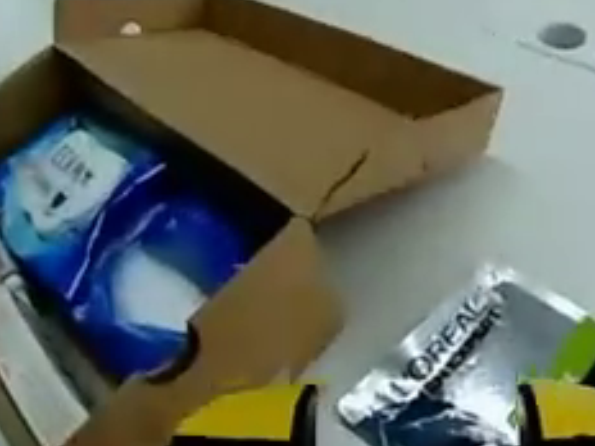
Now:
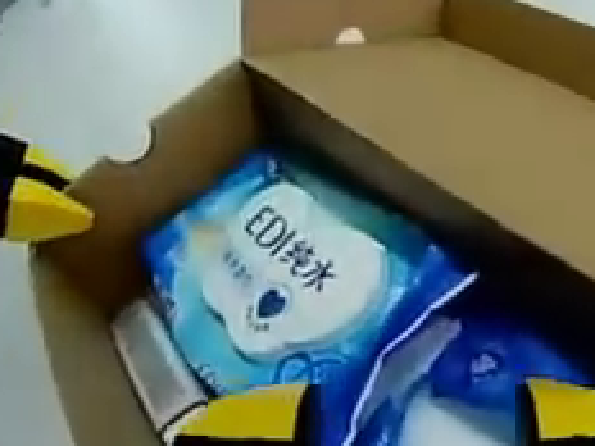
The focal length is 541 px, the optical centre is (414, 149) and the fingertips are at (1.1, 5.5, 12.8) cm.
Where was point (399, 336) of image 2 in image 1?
[114, 200]
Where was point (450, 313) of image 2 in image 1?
[157, 197]
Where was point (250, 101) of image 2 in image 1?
[58, 75]
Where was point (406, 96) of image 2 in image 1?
[163, 70]
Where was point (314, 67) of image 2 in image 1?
[102, 50]
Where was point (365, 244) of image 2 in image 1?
[114, 159]
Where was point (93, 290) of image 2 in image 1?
out of view
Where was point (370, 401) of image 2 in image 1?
[102, 245]
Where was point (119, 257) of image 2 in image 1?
out of view
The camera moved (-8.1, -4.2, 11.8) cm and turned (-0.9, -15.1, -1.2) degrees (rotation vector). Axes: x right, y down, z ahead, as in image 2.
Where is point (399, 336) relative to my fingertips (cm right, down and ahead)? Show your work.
Same point in image 1: (114, 200)
Lens distortion: large, but it mostly cancels out here
Corrected for the turn = (114, 200) rotated by (0.9, 15.1, 1.2) degrees = (279, 183)
Disparity in y = 183 - 336 = -153 px
Pixels from centre = 183 - 149 = 34 px
Depth = (focal length * move down - pixels from centre * move ahead) / disparity = (541 * (-4.2) - 34 * 11.8) / (-153) = (-2272.2 - 401.2) / (-153) = -2673.4 / (-153) = 17.5 cm
Right of the camera: about -0.5 cm
Down from the camera: about 6.3 cm
From the fingertips = (right, down, depth) - fingertips = (-0.5, 6.3, 17.5) - (1.1, 5.5, 12.8) = (-1.6, 0.8, 4.7) cm
Would the fingertips close on that exact spot? no
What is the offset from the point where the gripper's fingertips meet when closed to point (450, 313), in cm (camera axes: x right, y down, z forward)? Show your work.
Same point in image 1: (157, 197)
Lens distortion: too large to triangulate
Depth: about 18.9 cm
Right of the camera: about 1.3 cm
Down from the camera: about 5.9 cm
From the fingertips = (right, down, depth) - fingertips = (1.3, 5.9, 18.9) - (1.1, 5.5, 12.8) = (0.2, 0.4, 6.1) cm
Would the fingertips close on that exact spot? no
